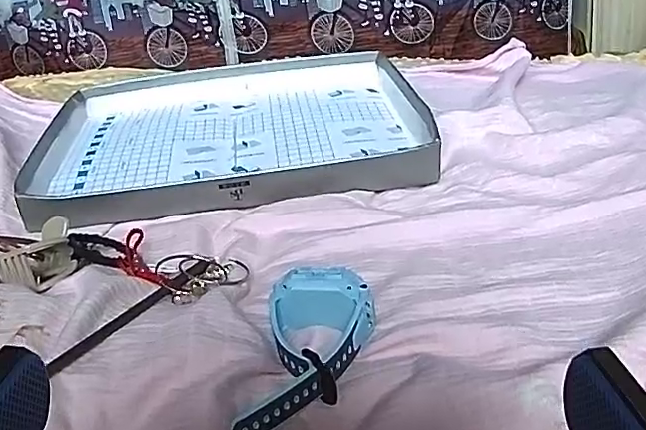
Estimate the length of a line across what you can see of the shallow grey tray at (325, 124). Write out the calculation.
True size ≈ 36.9 cm
Opposite edges: (23, 164), (431, 111)
Apparent size = √((431 - 23)² + (164 - 111)²) = 411 px
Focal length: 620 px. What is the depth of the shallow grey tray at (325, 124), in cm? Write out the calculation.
Distance from the camera = focal length · true size / apparent size = 620 · 36.9 / 411 = 55.7 cm
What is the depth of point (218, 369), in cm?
28.2
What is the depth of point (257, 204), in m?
0.46
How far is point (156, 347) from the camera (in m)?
0.29
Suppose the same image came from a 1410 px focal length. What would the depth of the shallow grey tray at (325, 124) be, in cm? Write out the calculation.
Distance from the camera = focal length · true size / apparent size = 1410 · 36.9 / 411 = 126.6 cm
